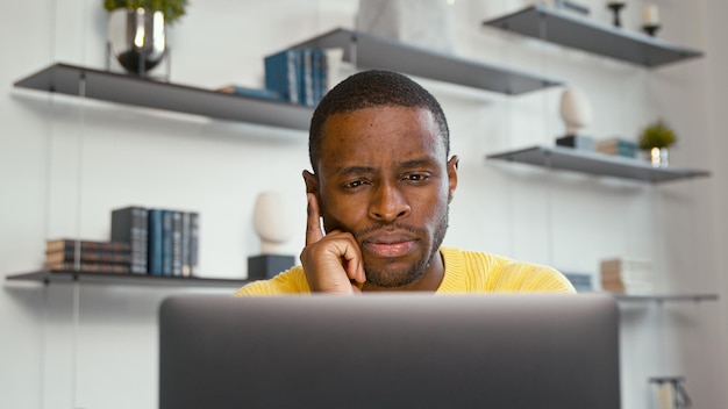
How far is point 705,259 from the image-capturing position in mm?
4559

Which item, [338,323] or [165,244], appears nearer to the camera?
[338,323]

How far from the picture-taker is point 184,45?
9.93 feet

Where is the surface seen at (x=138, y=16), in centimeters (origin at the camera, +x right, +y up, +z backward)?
(-60, 50, -273)

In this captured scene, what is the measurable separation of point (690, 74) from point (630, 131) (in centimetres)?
48

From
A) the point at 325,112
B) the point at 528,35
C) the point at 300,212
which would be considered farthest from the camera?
the point at 528,35

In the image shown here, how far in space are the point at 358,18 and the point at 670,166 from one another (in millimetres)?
1825

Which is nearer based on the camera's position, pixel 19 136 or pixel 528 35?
pixel 19 136

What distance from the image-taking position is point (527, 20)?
12.5ft

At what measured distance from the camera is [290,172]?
3238 mm

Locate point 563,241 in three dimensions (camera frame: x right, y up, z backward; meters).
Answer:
(0.79, -0.15, -4.04)

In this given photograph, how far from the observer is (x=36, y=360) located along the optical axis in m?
2.64

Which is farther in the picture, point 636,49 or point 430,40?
point 636,49

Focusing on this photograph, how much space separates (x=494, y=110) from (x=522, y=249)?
54 centimetres

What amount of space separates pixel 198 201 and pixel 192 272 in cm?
33

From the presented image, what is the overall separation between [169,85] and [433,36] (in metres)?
1.07

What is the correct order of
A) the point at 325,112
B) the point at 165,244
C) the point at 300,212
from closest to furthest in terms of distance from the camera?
the point at 325,112
the point at 165,244
the point at 300,212

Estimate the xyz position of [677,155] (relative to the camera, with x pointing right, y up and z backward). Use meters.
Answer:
(1.41, 0.22, -4.57)

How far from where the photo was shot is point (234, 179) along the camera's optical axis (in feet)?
10.1

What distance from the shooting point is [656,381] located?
4133 mm

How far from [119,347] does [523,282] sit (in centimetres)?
169

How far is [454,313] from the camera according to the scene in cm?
65

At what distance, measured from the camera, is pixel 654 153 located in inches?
167
